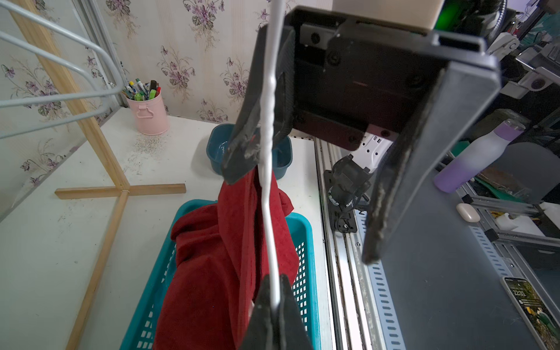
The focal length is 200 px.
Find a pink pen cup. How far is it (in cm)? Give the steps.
Position in the image: (148, 111)
Endpoints: (144, 100), (155, 134)
Apparent size = √((155 − 144)² + (134 − 100)²) = 36 px
True size ≈ 10.5 cm
Depth = focal length × true size / apparent size = 200 × 10.5 / 36 = 58.3 cm
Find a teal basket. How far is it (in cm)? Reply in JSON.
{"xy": [141, 332], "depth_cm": 26.6}
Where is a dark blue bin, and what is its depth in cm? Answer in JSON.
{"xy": [216, 146], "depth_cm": 61.0}
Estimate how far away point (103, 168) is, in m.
0.526
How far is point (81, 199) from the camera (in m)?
0.464
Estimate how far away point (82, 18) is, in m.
0.547
